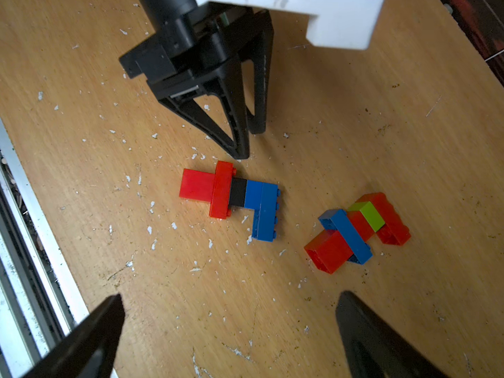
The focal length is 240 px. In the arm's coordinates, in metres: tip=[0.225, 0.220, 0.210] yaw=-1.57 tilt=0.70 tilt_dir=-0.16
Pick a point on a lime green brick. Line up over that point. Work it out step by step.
Lime green brick: at (364, 206)
Where the gripper would land: (202, 255)
Gap right in the image ≈ 0.197 m
Gap up in the image ≈ 0.058 m
Image right, in the arm's axes = (cos(yaw), sin(yaw)) = (cos(-1.57), sin(-1.57)) = (0.001, -1.000)
Image up, in the arm's axes = (-sin(yaw), cos(yaw)) = (1.000, 0.001)
Move = gap right · image right + gap up · image up = 0.197 · (0.001, -1.000) + 0.058 · (1.000, 0.001) = (0.058, -0.197) m
Goal = tip + move = (0.225, 0.220) + (0.058, -0.197) = (0.283, 0.023) m
Length of the move = √(0.058² + (-0.197)²) = 0.205 m
Lined up to begin with (within 0.02 m)? 0.205 ≥ 0.02, so no
